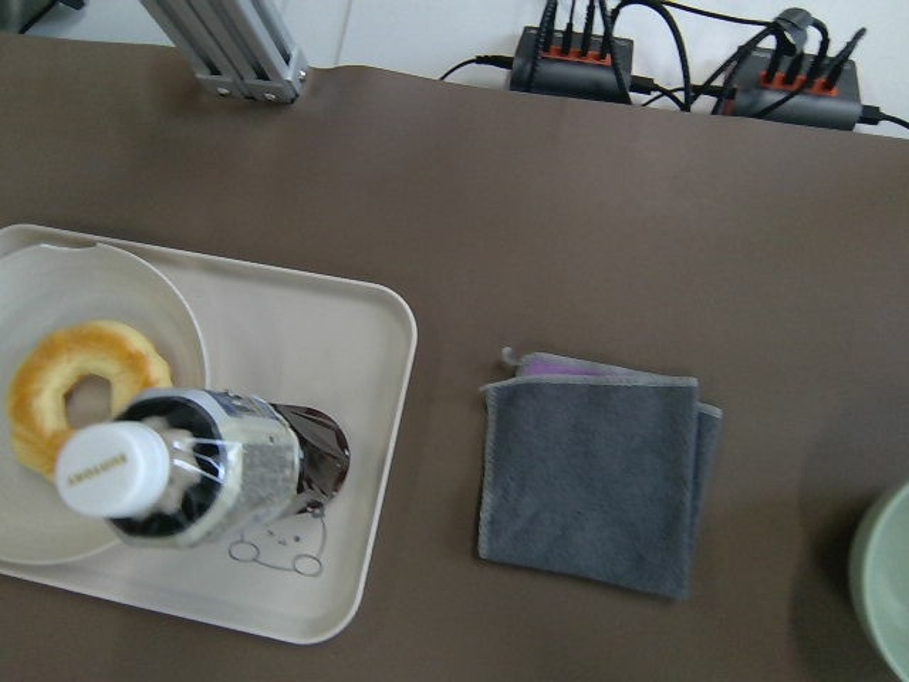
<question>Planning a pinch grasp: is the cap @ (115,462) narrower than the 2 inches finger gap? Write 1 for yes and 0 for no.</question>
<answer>1</answer>
